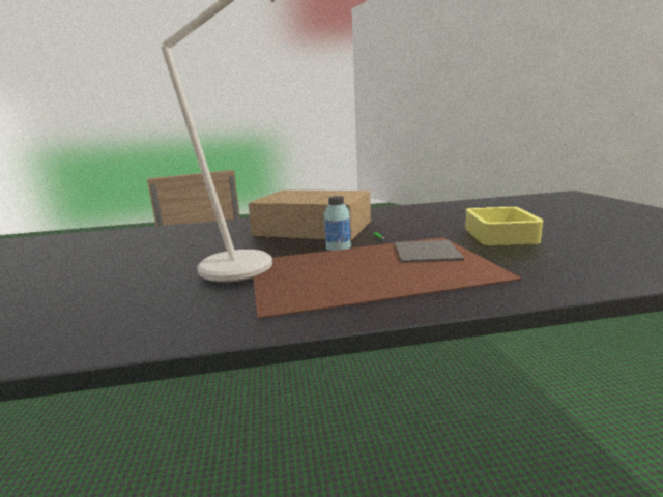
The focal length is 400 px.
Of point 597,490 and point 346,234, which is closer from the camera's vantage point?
point 346,234

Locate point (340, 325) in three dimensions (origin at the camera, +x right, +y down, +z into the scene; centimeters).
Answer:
(1.1, 9.4, 48.2)

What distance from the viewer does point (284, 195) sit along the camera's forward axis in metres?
0.953

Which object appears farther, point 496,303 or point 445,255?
point 445,255

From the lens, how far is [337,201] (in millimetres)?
748

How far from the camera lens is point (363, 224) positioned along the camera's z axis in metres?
0.911

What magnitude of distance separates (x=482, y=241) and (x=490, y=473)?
0.870 m

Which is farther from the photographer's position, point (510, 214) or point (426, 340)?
point (510, 214)

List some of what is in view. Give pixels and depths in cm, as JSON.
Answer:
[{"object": "tray", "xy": [506, 229], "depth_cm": 74.0}, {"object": "tile", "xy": [428, 252], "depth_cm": 70.4}, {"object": "bottle", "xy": [337, 224], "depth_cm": 75.1}, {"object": "box", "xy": [305, 213], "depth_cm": 84.4}]

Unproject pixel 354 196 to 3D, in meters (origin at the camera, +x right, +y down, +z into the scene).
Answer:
(0.052, -0.117, 0.890)

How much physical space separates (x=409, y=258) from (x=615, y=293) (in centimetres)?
29.0

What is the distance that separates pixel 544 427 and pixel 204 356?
4.591 ft

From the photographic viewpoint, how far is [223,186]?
6.768 feet

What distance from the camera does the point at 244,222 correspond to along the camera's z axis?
1.042m

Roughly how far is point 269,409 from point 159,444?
0.403m

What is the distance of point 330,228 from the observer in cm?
75.8

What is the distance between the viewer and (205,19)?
0.568m

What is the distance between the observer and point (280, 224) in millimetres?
871
